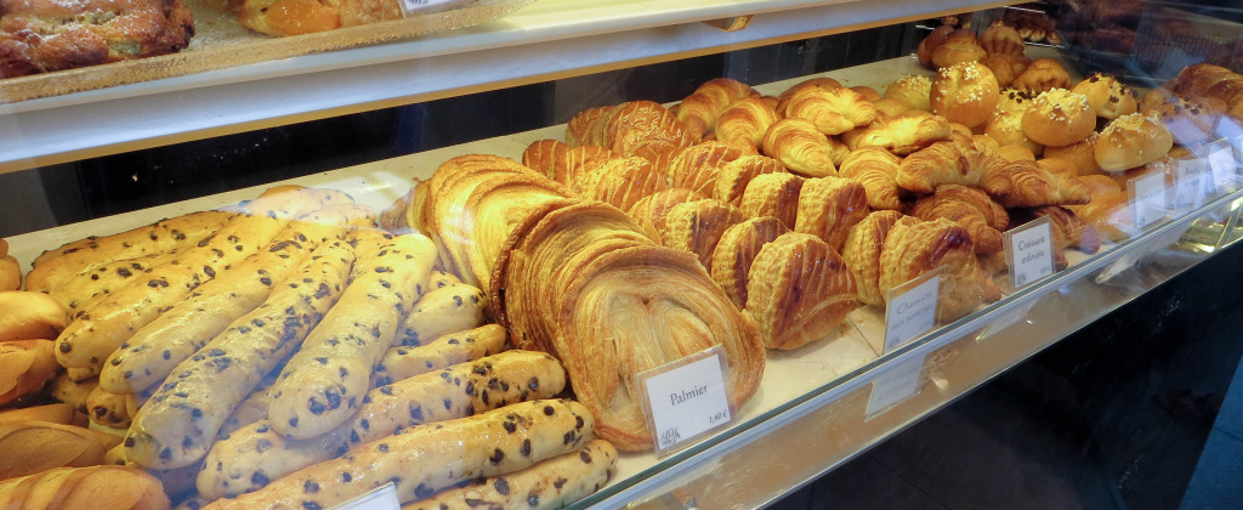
Report the depth value at the chocolate chip baguette at (381,418). I need it in metres. Return JSON.
=> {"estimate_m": 0.487}
For this image, determine the depth of the small price card at (685,398). I need it in metres. Return JSON.
=> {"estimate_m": 0.559}
From where this photo was taken, how far away is the glazed bread roll at (1059,118)? I need it in metres. Return JSON.
=> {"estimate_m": 0.948}
At what distance from the camera does the surface at (643,369) appear? I need it in metres. Return JSON.
=> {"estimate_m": 0.560}
